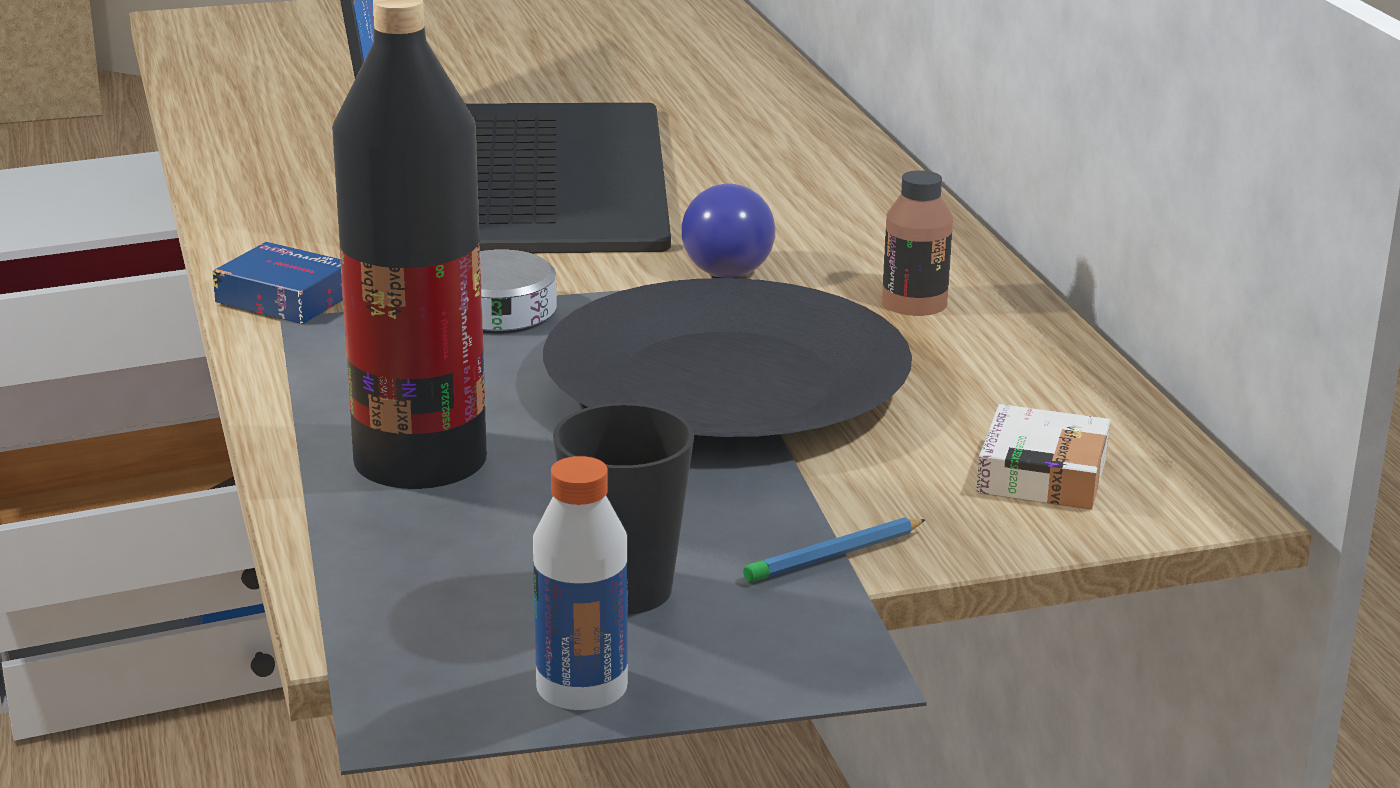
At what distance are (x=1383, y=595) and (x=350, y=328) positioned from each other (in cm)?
180.5

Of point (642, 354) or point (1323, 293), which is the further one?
point (642, 354)

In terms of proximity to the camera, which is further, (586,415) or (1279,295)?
(1279,295)

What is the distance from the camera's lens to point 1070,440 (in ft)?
4.852

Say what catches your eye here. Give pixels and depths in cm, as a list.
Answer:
- plate (730,355): 163.8 cm
- bottle (580,590): 120.6 cm

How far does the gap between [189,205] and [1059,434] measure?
0.806 meters

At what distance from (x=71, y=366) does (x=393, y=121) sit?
3.574ft

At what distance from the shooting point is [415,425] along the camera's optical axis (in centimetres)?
144.2

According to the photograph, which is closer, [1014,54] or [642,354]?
[642,354]

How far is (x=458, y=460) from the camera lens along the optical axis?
1.465 metres

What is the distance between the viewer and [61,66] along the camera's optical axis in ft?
14.163

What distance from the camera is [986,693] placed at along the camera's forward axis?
2.052m

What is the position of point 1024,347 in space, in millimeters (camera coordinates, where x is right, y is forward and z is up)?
(240, 1672, 34)

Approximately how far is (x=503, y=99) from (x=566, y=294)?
0.462m

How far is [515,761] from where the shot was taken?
2510mm

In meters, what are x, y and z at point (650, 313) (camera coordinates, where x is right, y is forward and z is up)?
(-0.037, 1.679, 0.060)

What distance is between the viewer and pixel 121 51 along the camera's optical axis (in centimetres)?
459.6

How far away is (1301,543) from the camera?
4.704ft
